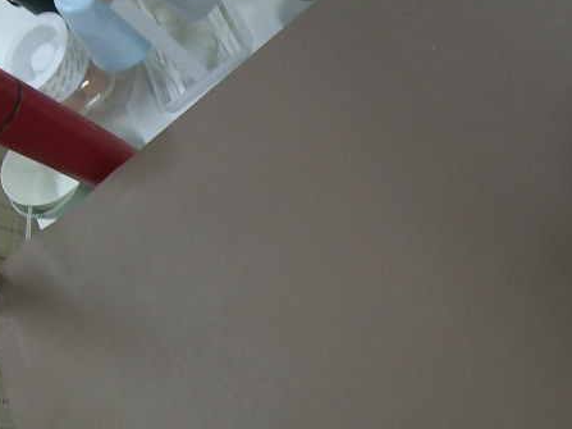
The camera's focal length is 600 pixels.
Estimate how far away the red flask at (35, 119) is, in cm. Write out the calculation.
Physical size ≈ 6.0 cm
Endpoints: (14, 152), (49, 98)
Apparent size = √((49 - 14)² + (152 - 98)²) = 64 px
Depth = focal length × physical size / apparent size = 600 × 6.0 / 64 = 56.2 cm
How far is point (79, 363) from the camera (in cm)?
54.4
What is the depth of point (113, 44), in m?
0.623
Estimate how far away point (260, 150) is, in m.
0.526
